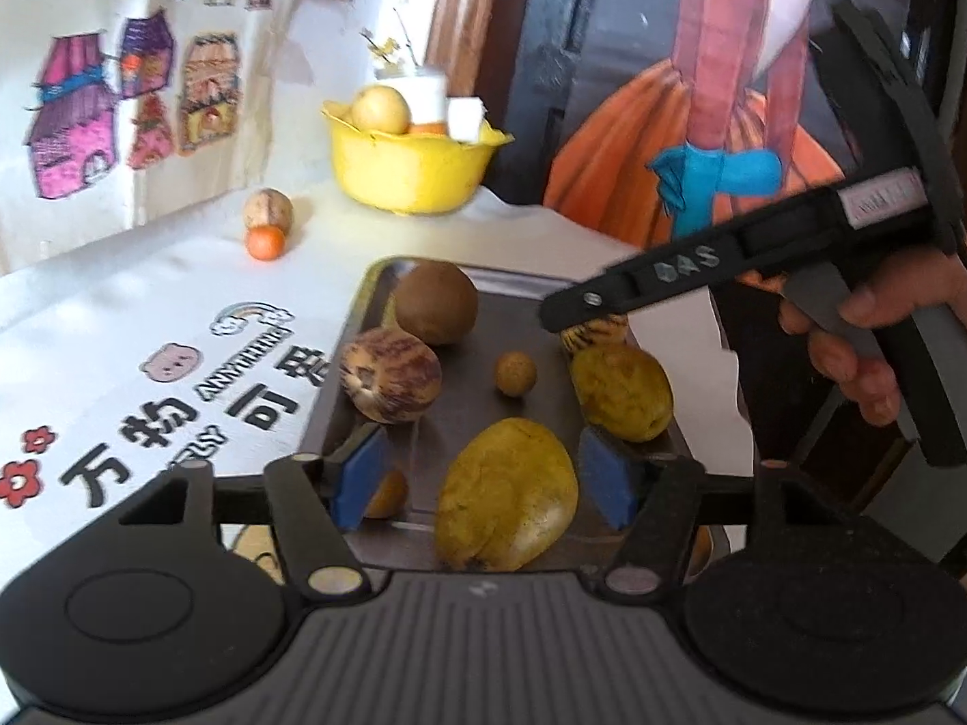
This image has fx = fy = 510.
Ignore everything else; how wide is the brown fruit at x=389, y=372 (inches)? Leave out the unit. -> 2.0
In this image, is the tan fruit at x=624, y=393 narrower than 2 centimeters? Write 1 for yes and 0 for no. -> 0
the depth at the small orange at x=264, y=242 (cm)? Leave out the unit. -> 39.4
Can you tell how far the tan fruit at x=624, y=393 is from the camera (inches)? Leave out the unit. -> 10.3
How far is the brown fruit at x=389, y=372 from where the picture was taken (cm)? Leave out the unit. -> 24.7
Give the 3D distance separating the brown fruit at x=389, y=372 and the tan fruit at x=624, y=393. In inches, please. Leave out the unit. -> 4.9
